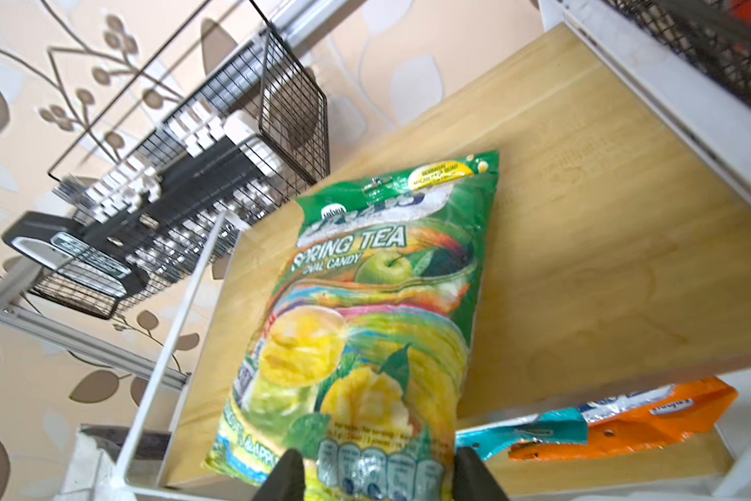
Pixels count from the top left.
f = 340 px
How far does the hand need to go straight ahead to be even with the yellow fruit at column 304, row 342? Give it in meters. No need to be exact. Leave out the unit.
0.04
What planar move lines the claw up with the yellow fruit at column 304, row 342, no forward motion? Give it in meters. No need to be exact. Leave out the unit. Use signs: + is right and up.
[-0.03, +0.01]
After a 0.04 meters push forward along its pointing axis, is the end effector still shy of the glossy green snack packet at column 352, row 374? True or false?
False.
